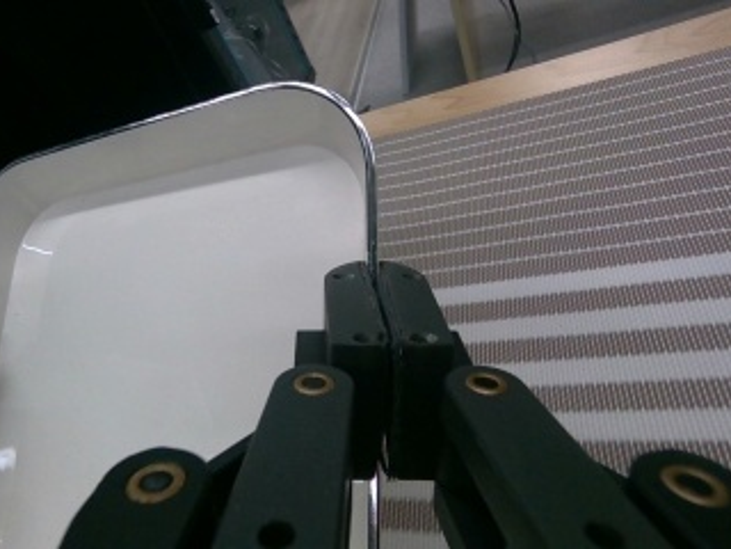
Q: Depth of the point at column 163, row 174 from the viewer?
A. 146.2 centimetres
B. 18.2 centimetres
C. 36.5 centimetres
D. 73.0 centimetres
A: B
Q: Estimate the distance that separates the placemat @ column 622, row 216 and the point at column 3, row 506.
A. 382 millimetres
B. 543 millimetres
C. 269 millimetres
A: C
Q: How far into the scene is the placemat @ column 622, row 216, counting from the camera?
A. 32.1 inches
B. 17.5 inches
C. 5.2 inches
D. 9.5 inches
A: D
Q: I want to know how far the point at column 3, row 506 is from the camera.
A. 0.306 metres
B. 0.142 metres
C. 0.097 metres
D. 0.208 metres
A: B
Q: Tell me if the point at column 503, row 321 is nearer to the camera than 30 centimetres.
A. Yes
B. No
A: A
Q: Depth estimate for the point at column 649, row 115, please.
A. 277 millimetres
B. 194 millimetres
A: A
